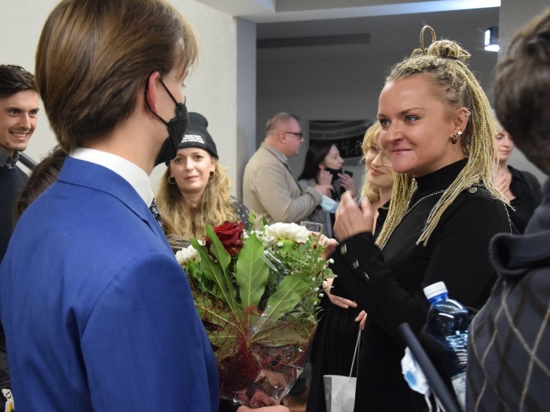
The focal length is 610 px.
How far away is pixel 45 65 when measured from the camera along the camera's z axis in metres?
1.03

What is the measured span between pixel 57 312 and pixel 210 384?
0.31 m

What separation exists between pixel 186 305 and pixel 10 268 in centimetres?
32

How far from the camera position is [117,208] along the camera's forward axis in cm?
95

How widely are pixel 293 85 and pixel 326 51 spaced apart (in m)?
1.14

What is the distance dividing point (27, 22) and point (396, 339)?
5667 millimetres

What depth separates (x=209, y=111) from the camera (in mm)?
5562

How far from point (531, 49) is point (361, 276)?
89cm

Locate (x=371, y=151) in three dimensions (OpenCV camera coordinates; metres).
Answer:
(0.52, -0.29, 3.32)

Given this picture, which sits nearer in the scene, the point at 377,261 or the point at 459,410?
the point at 459,410

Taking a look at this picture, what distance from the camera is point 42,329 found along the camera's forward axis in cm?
90

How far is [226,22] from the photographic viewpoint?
5541 millimetres

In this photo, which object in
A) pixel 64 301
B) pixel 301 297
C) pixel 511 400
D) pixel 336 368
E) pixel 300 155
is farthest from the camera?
pixel 300 155

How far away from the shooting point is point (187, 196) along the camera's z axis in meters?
3.32

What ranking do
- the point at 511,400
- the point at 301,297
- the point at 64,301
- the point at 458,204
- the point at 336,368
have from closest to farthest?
the point at 511,400 < the point at 64,301 < the point at 301,297 < the point at 458,204 < the point at 336,368

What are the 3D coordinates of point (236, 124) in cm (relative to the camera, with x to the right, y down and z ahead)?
(-34, -73, 551)

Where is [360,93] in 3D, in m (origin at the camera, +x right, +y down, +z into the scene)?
(1.36, -1.79, 9.77)

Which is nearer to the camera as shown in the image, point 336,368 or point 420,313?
point 420,313

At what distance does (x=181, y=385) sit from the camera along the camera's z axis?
0.93 m

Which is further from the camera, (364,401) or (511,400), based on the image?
(364,401)

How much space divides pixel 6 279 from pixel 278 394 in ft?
2.05

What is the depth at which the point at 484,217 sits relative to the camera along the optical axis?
1560 millimetres

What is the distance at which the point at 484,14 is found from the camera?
22.2 ft
